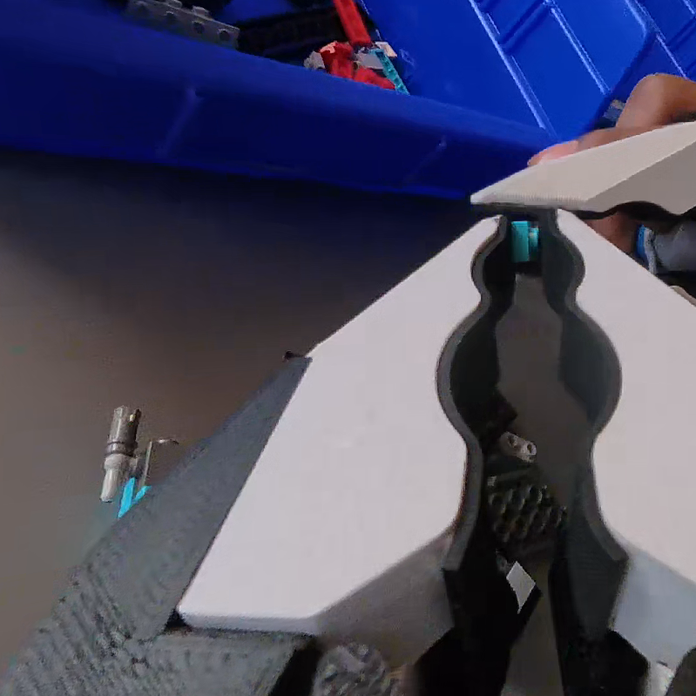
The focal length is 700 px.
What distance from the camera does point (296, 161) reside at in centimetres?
20.6

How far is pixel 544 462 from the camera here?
0.770ft

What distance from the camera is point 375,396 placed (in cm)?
9.1

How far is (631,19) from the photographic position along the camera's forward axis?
0.730 ft

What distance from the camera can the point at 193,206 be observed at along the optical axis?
0.724 feet

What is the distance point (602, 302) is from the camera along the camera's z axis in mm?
99

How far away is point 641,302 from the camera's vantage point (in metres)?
0.097

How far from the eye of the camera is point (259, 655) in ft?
0.222

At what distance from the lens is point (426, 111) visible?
212 mm
